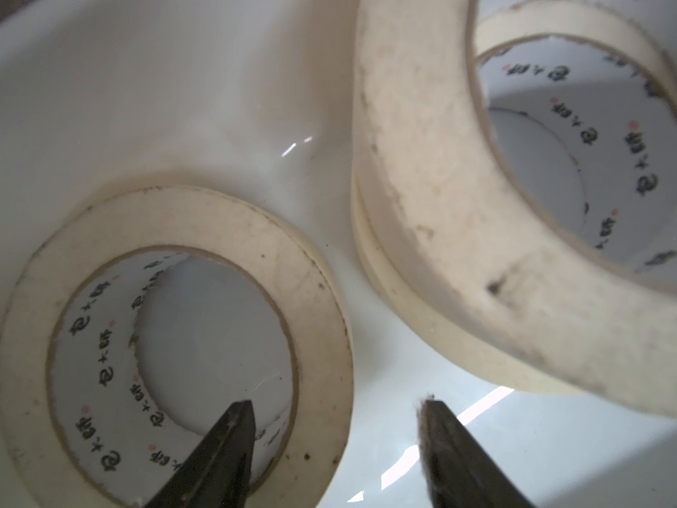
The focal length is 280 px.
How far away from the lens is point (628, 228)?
0.097 m

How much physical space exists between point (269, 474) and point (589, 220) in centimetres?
14.9

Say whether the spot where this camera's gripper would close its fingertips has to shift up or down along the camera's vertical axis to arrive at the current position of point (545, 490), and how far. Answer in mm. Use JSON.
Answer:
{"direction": "down", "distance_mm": 44}

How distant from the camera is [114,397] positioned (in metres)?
0.109

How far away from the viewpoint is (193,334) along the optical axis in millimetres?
127

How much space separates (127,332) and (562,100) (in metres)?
0.191

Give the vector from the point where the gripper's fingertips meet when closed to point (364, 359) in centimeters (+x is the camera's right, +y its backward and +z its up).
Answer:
(1.1, -2.9, 0.7)

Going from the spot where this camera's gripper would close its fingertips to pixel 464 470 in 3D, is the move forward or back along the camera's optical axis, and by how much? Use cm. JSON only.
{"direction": "back", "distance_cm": 3.0}

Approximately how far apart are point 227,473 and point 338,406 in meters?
0.032

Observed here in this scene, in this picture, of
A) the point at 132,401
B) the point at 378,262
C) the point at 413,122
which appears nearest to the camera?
the point at 413,122

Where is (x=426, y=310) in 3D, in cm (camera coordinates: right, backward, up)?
(2.5, -8.2, -1.5)

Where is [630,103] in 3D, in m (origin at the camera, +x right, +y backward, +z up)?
(0.093, -0.092, 0.045)

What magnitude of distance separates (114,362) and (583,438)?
19.7cm

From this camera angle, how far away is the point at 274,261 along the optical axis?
0.085 meters

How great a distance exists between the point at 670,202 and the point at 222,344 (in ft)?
0.548

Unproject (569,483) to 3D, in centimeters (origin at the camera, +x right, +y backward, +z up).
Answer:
(9.9, -12.2, -9.2)

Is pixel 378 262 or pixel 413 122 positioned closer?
pixel 413 122

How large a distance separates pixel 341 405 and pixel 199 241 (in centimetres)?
6.3

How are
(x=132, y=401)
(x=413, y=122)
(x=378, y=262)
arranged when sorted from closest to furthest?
(x=413, y=122), (x=378, y=262), (x=132, y=401)

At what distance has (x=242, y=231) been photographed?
0.086 metres

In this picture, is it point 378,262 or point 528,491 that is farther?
point 528,491

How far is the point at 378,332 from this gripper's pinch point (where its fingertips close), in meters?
0.038

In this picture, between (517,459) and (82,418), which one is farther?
(517,459)

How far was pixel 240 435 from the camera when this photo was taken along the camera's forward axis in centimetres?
8.1

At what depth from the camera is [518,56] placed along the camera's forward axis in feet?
0.293

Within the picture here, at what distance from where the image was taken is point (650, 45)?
0.083 metres

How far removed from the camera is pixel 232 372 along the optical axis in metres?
0.127
